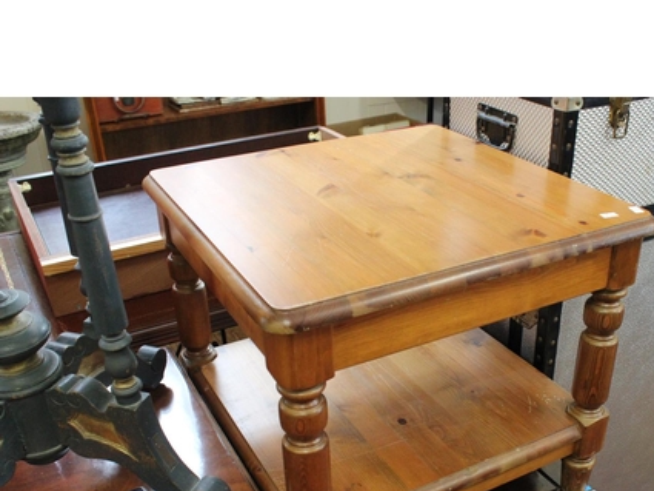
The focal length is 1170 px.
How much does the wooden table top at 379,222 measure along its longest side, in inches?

~24 inches

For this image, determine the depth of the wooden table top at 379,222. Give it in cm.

~152 centimetres

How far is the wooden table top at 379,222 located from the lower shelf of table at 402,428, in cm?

~36 centimetres

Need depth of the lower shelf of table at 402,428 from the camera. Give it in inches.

~68 inches

